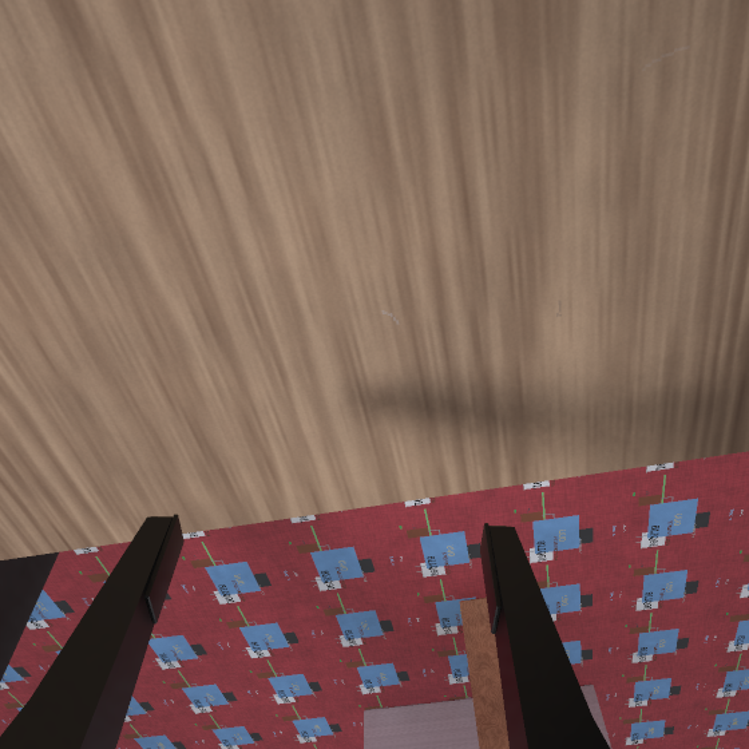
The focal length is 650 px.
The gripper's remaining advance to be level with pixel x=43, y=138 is 5.2cm.
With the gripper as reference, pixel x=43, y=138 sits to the left.
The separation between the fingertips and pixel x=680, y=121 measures 12.0cm.
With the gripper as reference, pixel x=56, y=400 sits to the left.
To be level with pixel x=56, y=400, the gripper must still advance 5.3cm.
